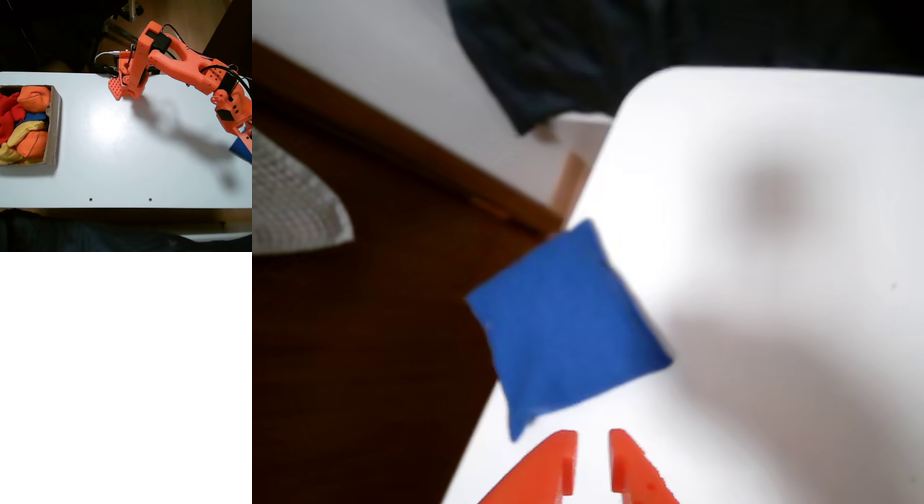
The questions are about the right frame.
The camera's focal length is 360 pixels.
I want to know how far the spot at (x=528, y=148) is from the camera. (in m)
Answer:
~0.759m.
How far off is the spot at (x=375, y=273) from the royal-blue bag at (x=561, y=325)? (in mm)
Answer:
~416mm.
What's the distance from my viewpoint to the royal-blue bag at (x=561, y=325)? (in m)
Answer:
~0.198m.
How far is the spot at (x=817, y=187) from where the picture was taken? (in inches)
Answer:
~6.2in.
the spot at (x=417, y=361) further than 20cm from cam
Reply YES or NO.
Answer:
YES.
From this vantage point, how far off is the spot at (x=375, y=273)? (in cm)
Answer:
~50.6cm.
